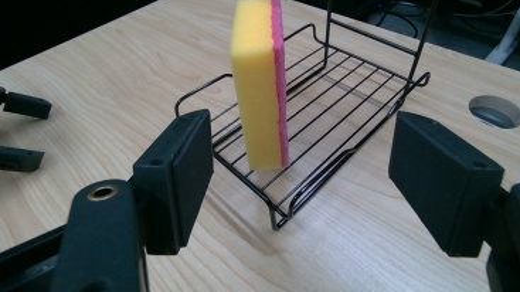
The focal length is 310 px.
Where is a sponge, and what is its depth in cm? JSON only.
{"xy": [258, 33], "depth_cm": 17.1}
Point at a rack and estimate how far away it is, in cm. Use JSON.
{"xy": [347, 92], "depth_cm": 34.8}
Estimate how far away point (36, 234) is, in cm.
25.3
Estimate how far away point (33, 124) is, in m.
0.350
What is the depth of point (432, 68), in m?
0.371
